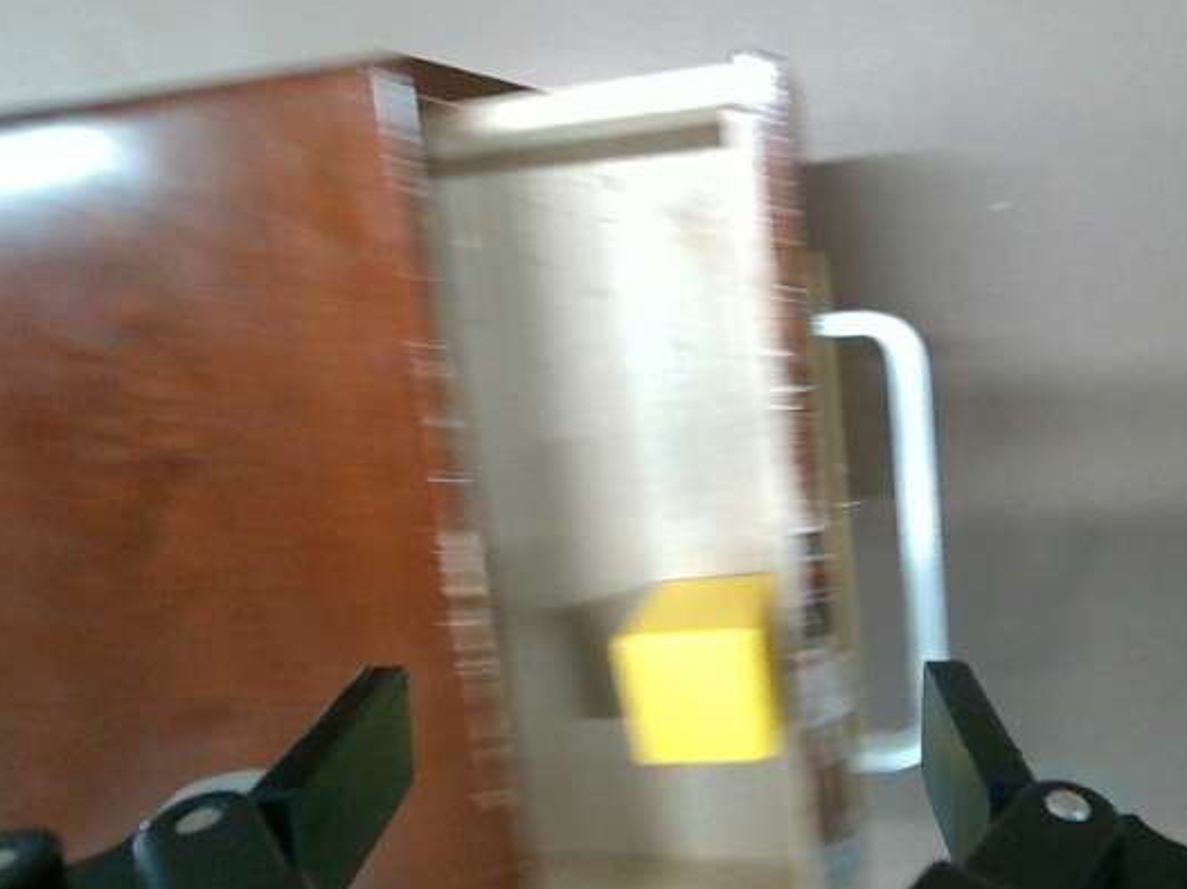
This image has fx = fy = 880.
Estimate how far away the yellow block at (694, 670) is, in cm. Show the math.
Physical size: about 6.2 cm
Opposite edges: (689, 580), (701, 764)
Size in the image = sqrt((701 - 689)^2 + (764 - 580)^2) = 184 px
Depth = focal length * physical size / size in the image = 880 * 6.2 / 184 = 29.7 cm
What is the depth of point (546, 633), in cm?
31.5
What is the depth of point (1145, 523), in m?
0.420
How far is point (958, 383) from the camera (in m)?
0.428
